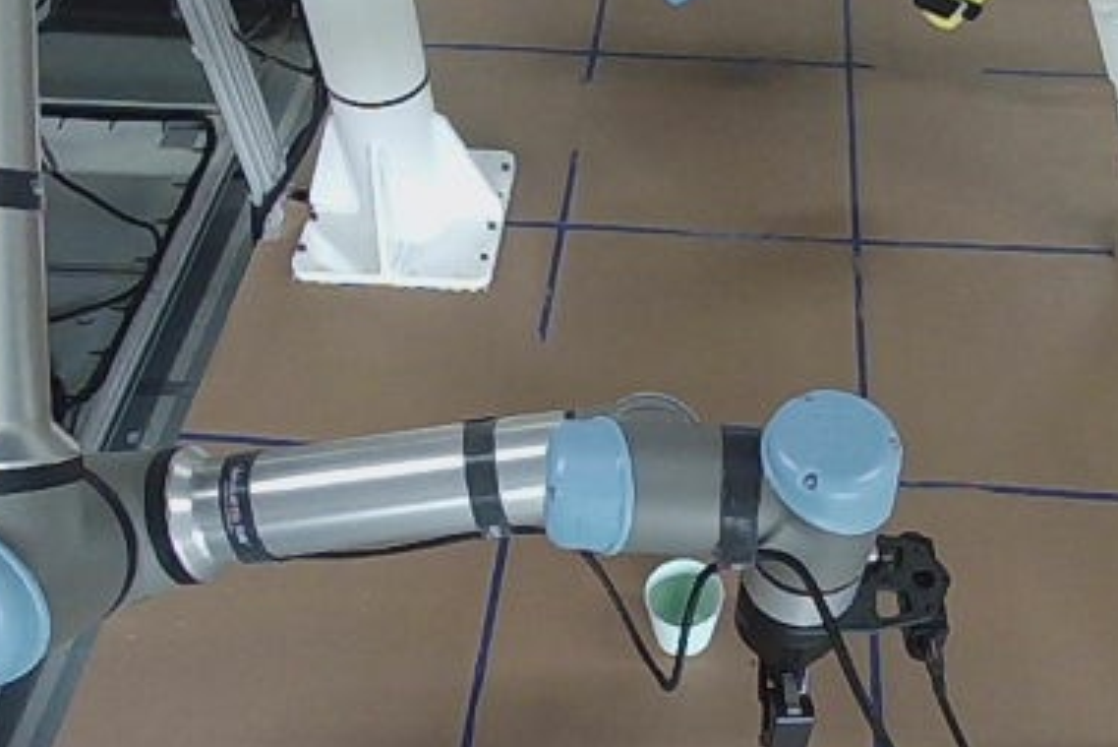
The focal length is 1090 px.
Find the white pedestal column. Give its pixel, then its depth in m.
(393, 193), 1.369 m
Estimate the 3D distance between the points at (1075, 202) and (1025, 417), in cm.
40.9
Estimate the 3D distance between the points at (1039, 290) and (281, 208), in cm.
100.5
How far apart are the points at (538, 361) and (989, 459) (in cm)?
55.2
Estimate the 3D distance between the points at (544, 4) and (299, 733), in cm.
127.3
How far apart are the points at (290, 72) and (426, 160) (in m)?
0.19
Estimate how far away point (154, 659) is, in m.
1.11
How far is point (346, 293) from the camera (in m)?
1.40
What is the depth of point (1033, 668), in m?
1.10
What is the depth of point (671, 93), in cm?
165.5
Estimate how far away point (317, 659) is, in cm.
110.7
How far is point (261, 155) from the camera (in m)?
1.39
